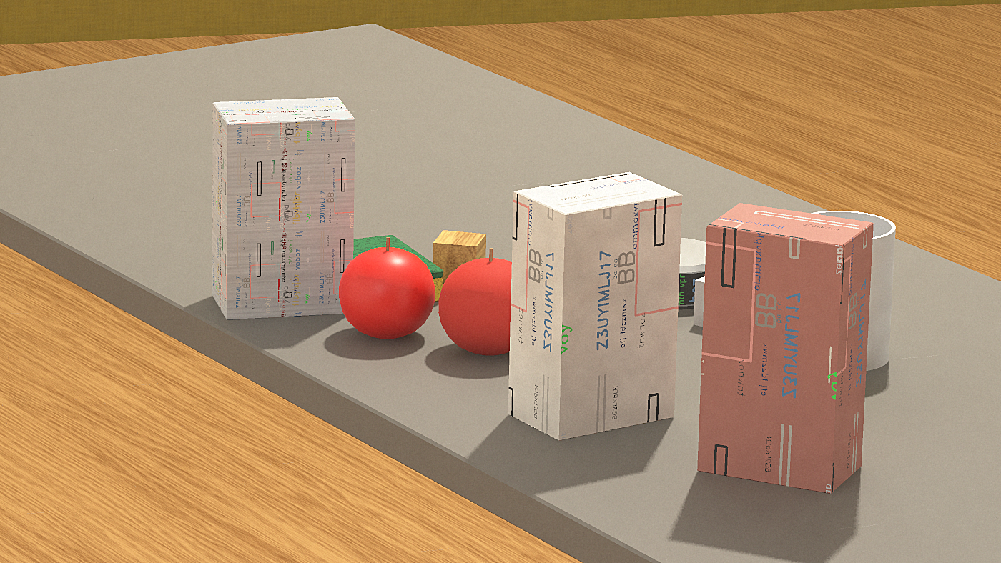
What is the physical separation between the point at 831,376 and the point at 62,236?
808 millimetres

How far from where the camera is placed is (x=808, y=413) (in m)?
3.127

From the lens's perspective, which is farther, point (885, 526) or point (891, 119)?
point (891, 119)

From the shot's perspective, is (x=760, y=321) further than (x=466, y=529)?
No

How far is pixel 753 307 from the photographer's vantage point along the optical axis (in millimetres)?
3123

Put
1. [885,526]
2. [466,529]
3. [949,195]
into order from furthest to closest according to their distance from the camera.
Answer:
1. [949,195]
2. [466,529]
3. [885,526]

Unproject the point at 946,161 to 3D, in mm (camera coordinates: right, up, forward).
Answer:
(624, 169, 6386)

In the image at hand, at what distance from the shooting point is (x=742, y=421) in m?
3.150

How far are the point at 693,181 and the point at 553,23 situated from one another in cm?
323.3

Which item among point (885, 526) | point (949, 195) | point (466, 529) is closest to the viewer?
point (885, 526)

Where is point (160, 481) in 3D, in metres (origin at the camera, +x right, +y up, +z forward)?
(-0.378, -0.223, 5.079)

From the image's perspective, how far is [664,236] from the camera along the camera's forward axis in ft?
10.602

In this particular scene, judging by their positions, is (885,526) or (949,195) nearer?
(885,526)

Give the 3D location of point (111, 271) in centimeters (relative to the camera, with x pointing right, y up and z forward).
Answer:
(-30.6, 0.8, 358.8)

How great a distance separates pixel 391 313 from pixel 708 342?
0.344 m

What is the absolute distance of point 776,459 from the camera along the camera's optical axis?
10.325ft

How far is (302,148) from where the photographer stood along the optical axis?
11.298 feet

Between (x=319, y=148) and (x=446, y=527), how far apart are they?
1.562 metres

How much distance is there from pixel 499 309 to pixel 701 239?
1.227 ft

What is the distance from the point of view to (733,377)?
3143 mm

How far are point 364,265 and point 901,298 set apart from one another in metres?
0.443

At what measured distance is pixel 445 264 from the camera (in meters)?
3.560

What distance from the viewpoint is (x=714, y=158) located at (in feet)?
20.907
